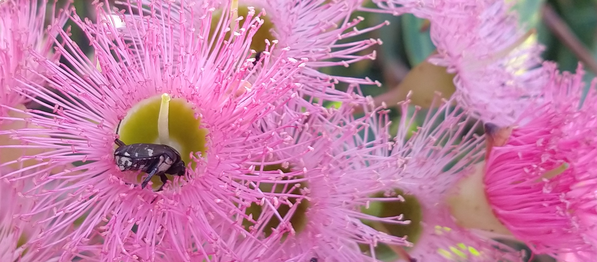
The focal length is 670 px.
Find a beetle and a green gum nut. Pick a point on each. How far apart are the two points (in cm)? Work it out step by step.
Beetle: at (149, 160), depth ≈ 10.7 cm
Green gum nut: at (157, 131), depth ≈ 12.1 cm
Offset across the image ≈ 0.5 cm
Depth offset = 12.1 − 10.7 = 1.4 cm
Distance = √(offset across the image² + depth offset²) = √(0.5² + 1.4²) = 1.5 cm
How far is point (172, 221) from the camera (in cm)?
11.1
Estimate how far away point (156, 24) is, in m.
0.12
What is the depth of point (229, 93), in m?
0.11
